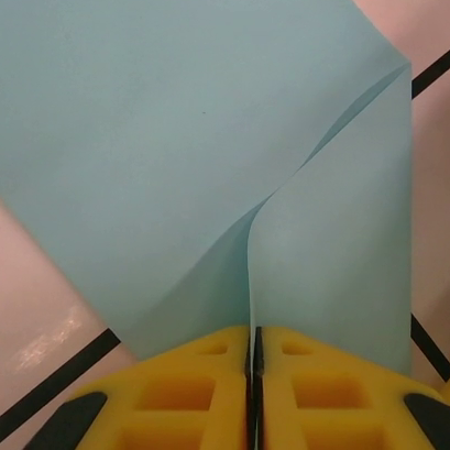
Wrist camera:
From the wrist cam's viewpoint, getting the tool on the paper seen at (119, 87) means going up.
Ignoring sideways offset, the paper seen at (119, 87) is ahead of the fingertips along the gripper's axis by 0.03 metres.
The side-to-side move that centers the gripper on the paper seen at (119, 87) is 0.03 metres left.
